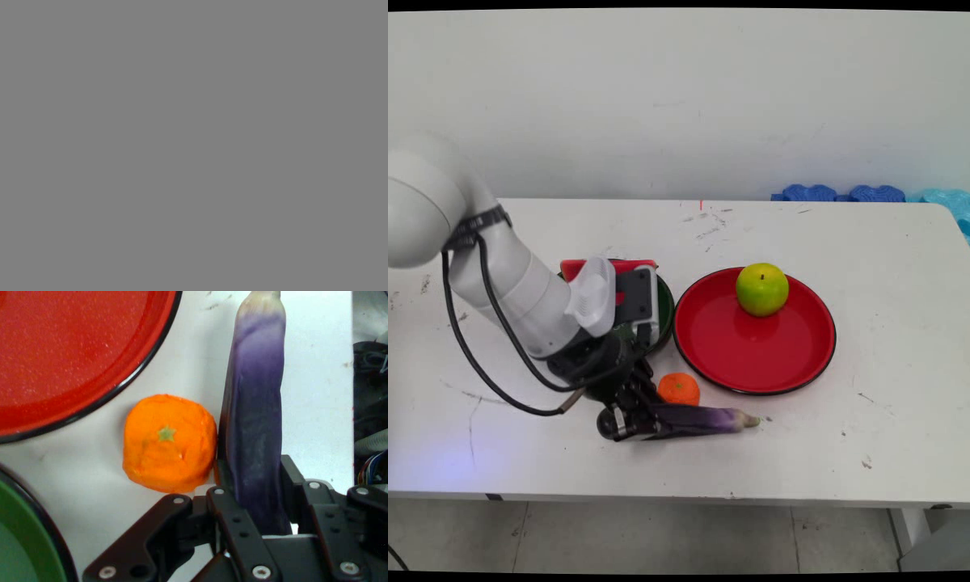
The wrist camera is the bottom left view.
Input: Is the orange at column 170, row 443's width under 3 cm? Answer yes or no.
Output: No.
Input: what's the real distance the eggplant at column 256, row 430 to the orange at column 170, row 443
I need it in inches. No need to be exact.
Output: 2 in.
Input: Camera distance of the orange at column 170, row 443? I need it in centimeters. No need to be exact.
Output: 19 cm.
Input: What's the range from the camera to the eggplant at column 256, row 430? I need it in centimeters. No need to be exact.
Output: 18 cm.
